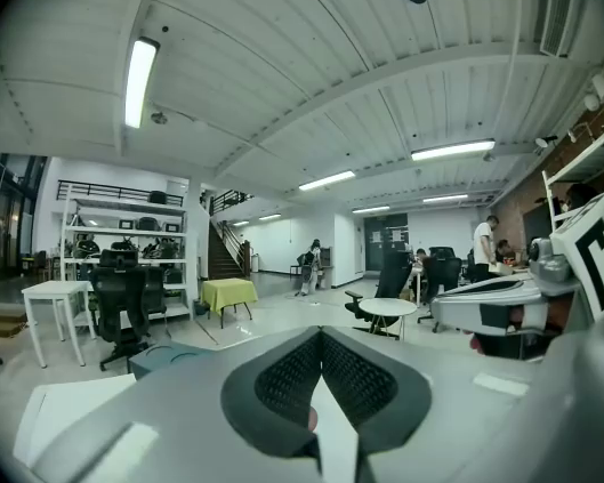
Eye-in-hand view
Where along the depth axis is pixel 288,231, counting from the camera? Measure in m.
6.498 m
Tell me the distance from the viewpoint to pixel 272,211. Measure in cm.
640.9 cm
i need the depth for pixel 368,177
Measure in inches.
139.5 in
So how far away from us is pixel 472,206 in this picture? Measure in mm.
4175 mm
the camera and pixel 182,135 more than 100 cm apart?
yep
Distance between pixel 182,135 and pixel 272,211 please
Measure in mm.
4288 mm
